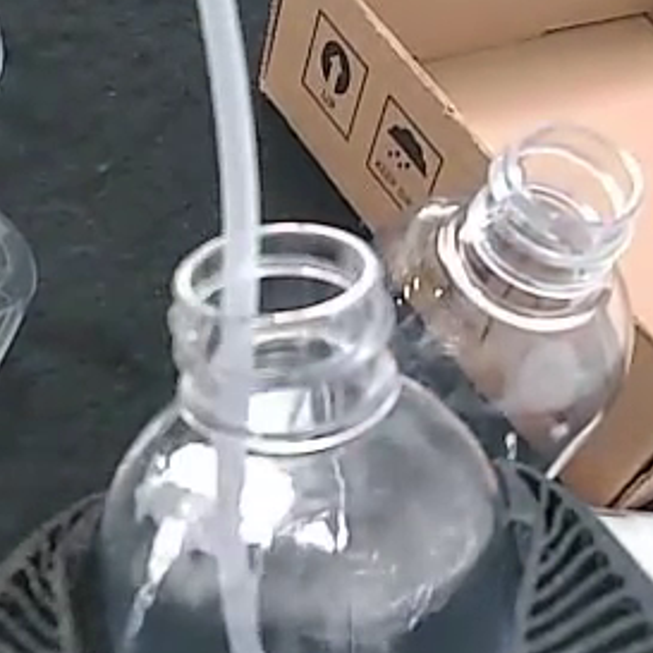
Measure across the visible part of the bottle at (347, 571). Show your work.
Actual size ≈ 4.2 cm
Edges: (104, 571), (517, 571)
Size in pixels = 517 - 104 = 413 px
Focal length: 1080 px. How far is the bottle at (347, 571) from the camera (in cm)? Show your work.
Distance from the camera = focal length × actual size / size in pixels = 1080 × 4.2 / 413 = 11.0 cm
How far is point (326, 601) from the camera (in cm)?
10.5
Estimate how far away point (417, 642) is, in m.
0.11
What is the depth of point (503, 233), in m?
0.14
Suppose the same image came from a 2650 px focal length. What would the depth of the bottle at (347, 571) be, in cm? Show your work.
Distance from the camera = focal length × actual size / size in pixels = 2650 × 4.2 / 413 = 26.9 cm
